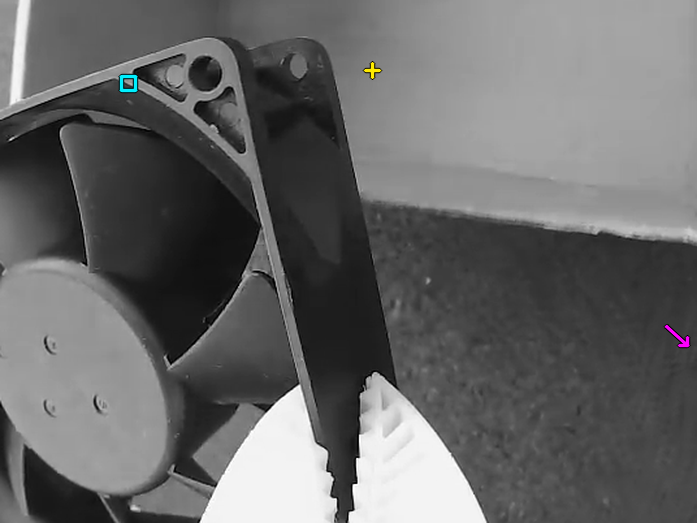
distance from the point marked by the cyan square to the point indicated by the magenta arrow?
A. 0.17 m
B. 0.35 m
A
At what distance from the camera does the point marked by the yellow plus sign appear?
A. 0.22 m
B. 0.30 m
A
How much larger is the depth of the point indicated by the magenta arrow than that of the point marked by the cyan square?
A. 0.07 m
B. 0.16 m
A
